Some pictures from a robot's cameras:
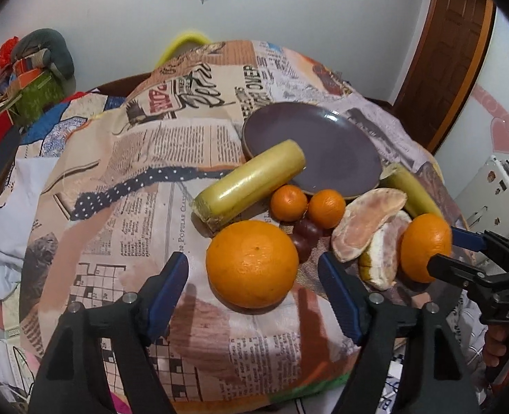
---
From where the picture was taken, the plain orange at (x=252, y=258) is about 5 in away.
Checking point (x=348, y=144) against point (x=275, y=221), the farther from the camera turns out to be point (x=348, y=144).
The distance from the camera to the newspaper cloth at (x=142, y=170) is 8 in.
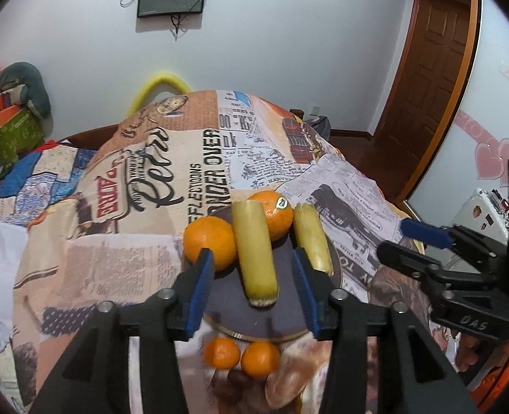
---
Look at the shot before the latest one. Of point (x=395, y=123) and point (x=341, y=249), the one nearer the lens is point (x=341, y=249).
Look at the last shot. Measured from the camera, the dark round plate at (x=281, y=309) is 9 in away.
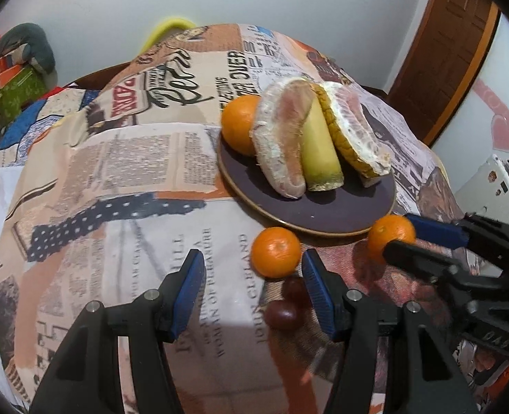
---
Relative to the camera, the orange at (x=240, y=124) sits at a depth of 7 in.
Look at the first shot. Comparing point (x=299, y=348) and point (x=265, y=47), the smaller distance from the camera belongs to point (x=299, y=348).
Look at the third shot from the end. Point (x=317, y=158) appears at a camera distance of 10 in.
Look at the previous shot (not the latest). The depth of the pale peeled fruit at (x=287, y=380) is 6 in.
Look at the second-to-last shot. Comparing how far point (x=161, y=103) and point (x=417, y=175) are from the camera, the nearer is point (x=161, y=103).
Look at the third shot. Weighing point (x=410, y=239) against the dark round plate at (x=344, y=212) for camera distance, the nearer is point (x=410, y=239).
